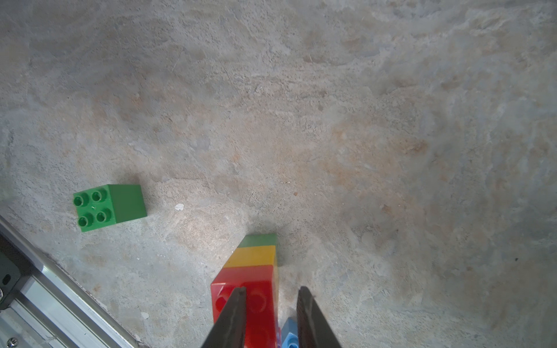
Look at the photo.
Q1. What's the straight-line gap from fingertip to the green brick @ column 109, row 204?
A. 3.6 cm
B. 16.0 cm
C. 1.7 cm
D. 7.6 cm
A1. B

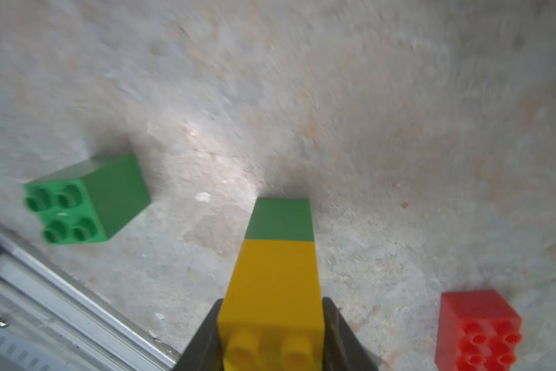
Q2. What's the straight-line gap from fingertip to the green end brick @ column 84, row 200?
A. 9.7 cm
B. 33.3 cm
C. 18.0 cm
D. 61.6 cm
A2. A

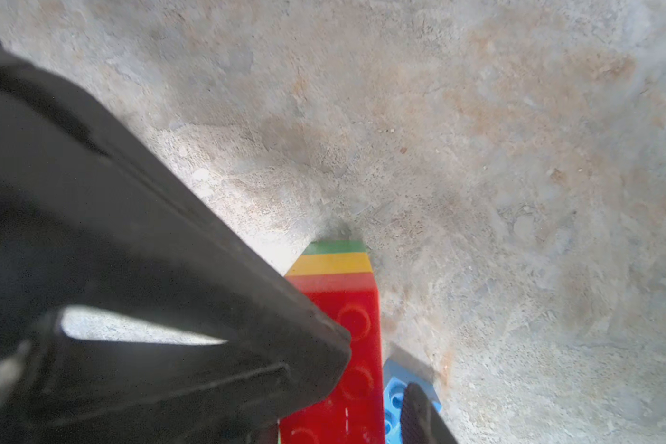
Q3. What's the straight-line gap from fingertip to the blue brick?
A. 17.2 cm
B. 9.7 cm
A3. B

